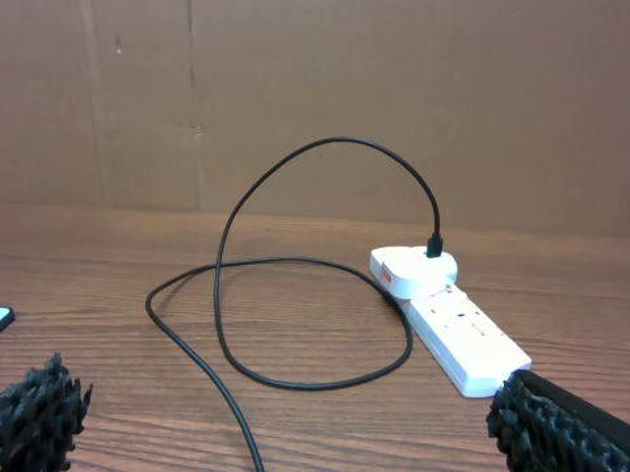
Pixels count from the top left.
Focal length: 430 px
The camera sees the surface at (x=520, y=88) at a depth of 55.9 centimeters.
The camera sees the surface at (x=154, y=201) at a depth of 63.4 centimeters.
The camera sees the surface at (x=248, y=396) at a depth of 32.5 centimeters.
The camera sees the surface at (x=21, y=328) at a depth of 37.6 centimeters.
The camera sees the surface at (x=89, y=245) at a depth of 52.2 centimeters.
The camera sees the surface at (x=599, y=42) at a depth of 53.4 centimeters.
